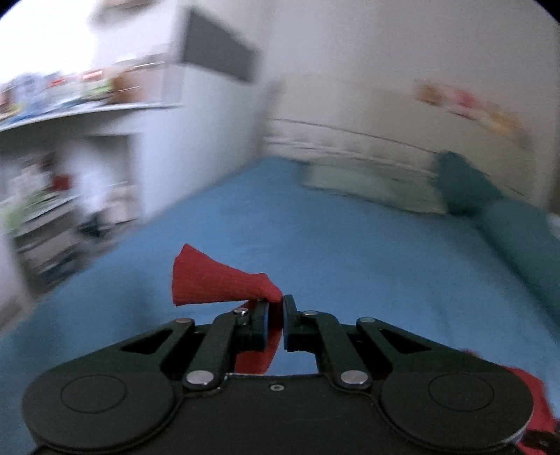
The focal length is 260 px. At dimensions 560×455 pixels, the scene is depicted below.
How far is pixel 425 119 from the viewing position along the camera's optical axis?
124.7 cm

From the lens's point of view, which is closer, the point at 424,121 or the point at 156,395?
the point at 156,395

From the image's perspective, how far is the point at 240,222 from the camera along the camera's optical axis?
0.68 meters

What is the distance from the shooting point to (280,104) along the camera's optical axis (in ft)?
4.73

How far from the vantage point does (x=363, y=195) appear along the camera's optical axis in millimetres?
1072

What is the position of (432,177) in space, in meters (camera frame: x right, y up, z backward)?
(0.881, 0.386, -1.285)

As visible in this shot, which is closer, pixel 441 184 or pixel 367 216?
pixel 367 216

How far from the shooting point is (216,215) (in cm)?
68.3

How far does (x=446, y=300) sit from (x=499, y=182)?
1.34m

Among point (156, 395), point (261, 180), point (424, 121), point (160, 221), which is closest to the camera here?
point (156, 395)

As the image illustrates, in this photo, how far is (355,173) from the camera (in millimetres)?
1110

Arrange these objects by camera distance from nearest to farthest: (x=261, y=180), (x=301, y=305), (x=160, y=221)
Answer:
(x=301, y=305)
(x=160, y=221)
(x=261, y=180)

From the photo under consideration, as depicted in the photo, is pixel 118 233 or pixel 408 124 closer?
pixel 118 233

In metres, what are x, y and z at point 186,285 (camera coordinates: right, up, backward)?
(-0.054, -0.024, -0.145)

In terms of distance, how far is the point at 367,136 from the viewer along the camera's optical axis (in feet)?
4.45

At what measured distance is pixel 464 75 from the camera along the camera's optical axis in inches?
42.90

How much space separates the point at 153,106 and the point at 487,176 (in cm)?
177.9

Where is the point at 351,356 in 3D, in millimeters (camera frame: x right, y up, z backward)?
(21, -33, -70)

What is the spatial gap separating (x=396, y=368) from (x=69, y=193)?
104.3 centimetres

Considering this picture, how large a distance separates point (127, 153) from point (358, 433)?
97.4 cm

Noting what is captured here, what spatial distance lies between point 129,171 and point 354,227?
77.3 centimetres

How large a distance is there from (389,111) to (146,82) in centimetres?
128.6

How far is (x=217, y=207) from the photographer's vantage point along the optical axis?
73.1 centimetres
